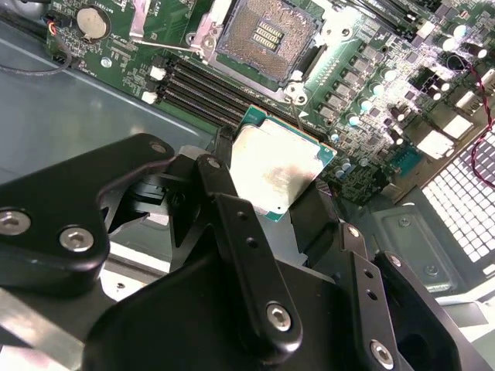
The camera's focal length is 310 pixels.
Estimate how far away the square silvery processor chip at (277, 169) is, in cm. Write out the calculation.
Physical size ≈ 4.3 cm
Edge pixels: (232, 143), (306, 186)
Size in pixels = sqrt((306 - 232)^2 + (186 - 143)^2) = 86 px
Distance from the camera = focal length * physical size / size in pixels = 310 * 4.3 / 86 = 15.5 cm
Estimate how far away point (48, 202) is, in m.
0.067
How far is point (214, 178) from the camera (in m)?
0.106
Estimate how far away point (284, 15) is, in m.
0.208
